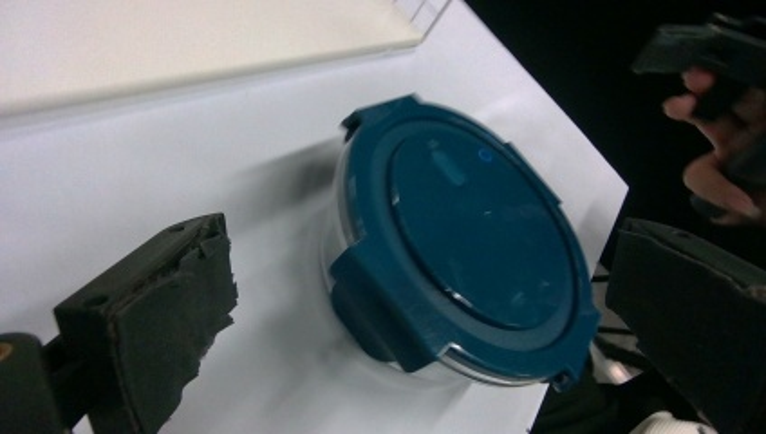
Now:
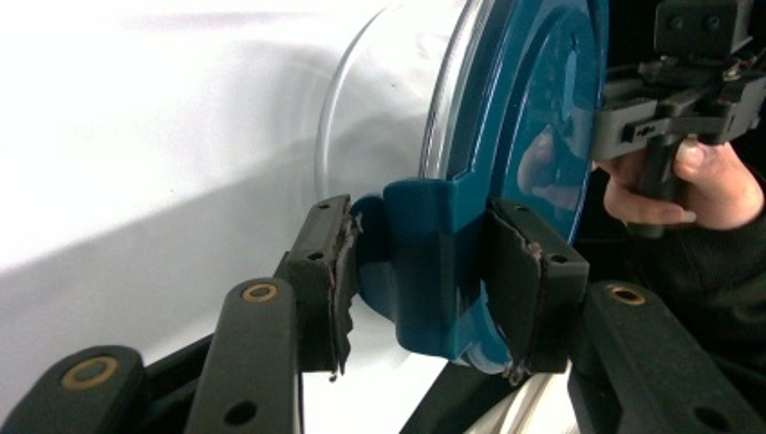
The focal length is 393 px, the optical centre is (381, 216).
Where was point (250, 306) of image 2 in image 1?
on the gripper
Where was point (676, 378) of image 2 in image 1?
on the gripper
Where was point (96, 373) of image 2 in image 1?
on the gripper
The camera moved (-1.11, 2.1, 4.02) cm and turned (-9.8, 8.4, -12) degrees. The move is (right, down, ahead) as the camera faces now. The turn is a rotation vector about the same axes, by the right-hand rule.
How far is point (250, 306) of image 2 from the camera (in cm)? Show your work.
In image 1: it moves with the camera, so can't triangulate
Depth by eye: about 6.6 cm
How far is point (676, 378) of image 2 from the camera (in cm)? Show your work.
In image 1: it moves with the camera, so can't triangulate
Depth by eye: about 4.8 cm
